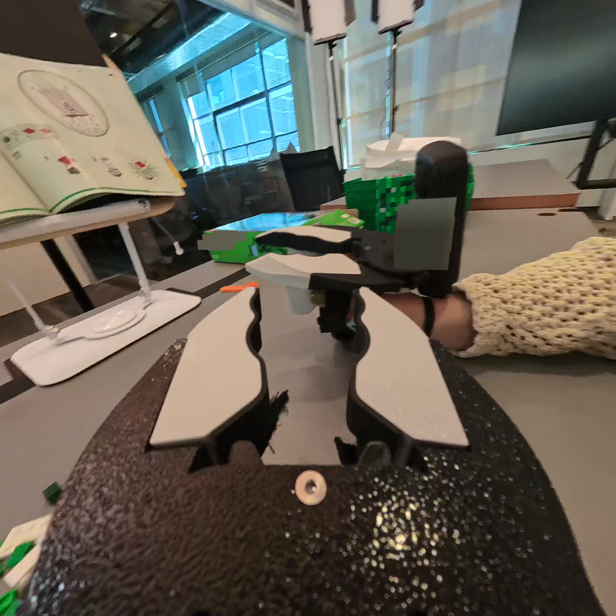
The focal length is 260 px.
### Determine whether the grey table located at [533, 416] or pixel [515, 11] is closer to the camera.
The grey table located at [533, 416]

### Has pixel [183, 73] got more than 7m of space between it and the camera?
No

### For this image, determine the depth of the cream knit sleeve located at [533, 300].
0.21m

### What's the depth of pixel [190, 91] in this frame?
4.55m

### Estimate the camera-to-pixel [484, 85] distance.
2.98m

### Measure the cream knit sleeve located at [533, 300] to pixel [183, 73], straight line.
6.25m

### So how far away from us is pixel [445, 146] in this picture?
0.17m

